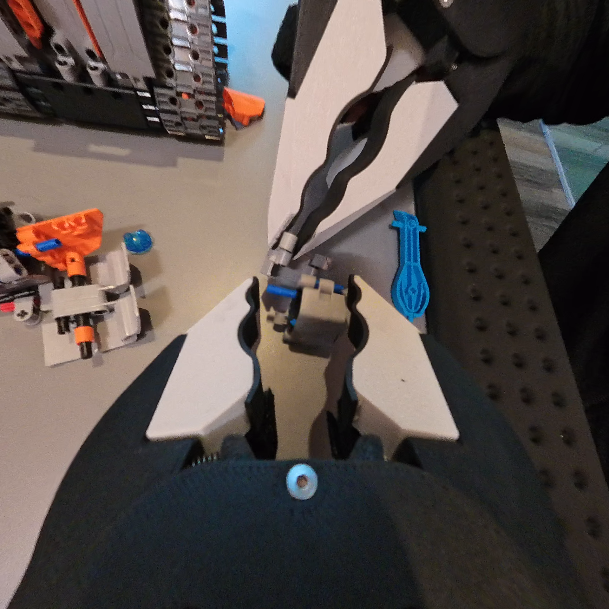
Between the spot at pixel (19,462) and the desk near (204,204), what's closest to the camera?
The spot at pixel (19,462)
Need to know the nearer one: the spot at pixel (435,302) or the small brick assembly near (310,303).
The small brick assembly near (310,303)
Depth to the spot at pixel (187,345), please. Measure in m.
About 0.087 metres
